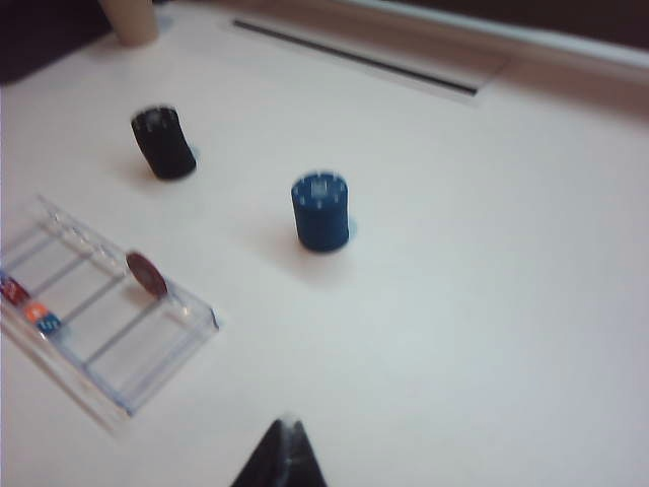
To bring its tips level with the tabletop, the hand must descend 16.8 cm.
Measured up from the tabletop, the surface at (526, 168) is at 0.0 cm.
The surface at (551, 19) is 3.4 cm above the tabletop.
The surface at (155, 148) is 3.7 cm above the tabletop.
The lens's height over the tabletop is 26.3 cm.
